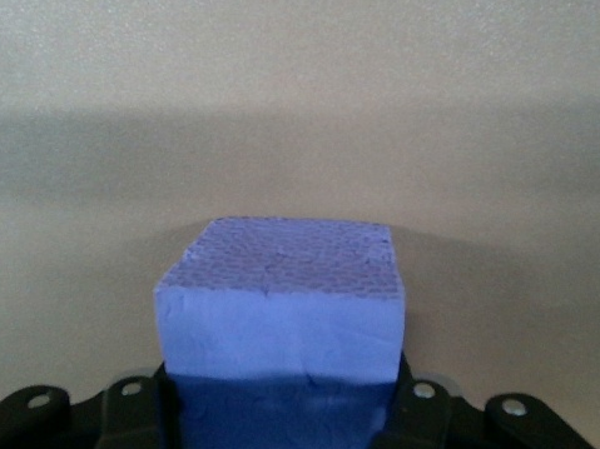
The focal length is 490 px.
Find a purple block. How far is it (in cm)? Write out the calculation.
Location: (282, 310)
Edges: (162, 344), (401, 344)
Size in pixels = 401 − 162 = 239 px
Real size ≈ 5.7 cm
Depth = focal length × real size / size in pixels = 490 × 5.7 / 239 = 11.7 cm
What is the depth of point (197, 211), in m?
0.165
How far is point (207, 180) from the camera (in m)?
0.162
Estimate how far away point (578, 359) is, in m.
0.171
